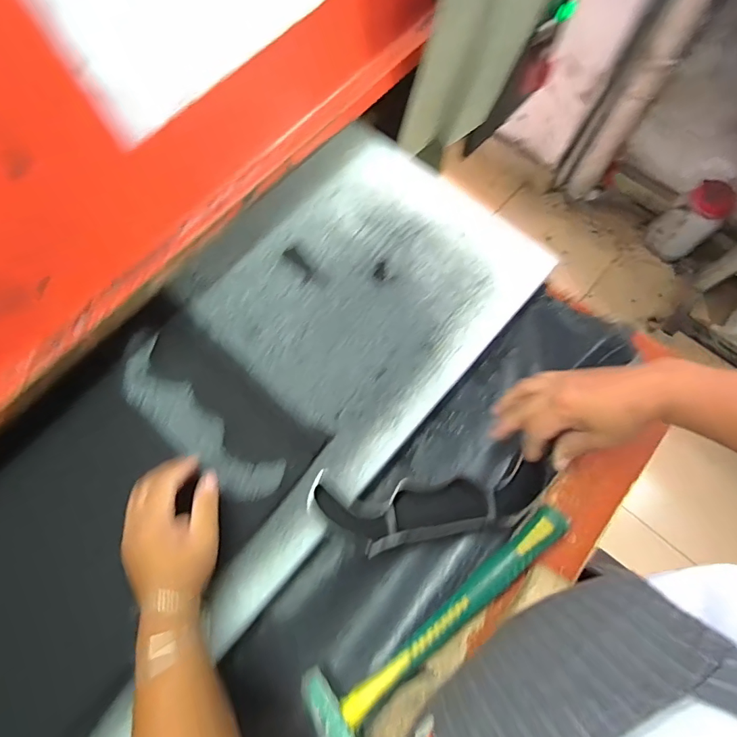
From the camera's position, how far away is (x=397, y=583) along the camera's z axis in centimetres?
44.8

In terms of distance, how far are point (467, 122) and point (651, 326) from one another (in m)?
1.424

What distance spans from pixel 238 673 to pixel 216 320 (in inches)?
14.61

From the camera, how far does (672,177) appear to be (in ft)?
5.821

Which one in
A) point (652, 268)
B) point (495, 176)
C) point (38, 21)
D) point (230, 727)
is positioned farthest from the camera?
point (495, 176)

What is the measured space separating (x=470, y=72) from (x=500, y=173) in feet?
5.003

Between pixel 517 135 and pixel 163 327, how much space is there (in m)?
1.807

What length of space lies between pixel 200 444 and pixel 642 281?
187.9 centimetres

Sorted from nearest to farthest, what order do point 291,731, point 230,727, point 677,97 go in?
point 230,727 → point 291,731 → point 677,97

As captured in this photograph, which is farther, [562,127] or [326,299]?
[562,127]

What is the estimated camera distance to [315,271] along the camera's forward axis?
0.540 m

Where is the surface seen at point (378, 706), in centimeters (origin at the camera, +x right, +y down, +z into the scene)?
(1.0, 31.5, 40.1)

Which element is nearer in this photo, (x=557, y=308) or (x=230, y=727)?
(x=230, y=727)

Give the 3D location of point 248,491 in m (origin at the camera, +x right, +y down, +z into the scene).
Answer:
(-0.126, 0.128, 0.450)

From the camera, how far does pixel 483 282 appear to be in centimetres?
53.9

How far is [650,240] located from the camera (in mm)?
1760

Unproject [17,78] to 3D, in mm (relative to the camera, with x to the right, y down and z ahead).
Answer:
(-232, -191, 284)

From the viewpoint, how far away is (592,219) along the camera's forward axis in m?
1.991

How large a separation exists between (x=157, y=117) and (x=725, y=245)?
2.156 m

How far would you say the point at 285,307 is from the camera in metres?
0.526

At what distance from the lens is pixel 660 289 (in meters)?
1.748

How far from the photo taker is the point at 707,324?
1653 millimetres

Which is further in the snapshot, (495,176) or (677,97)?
(495,176)
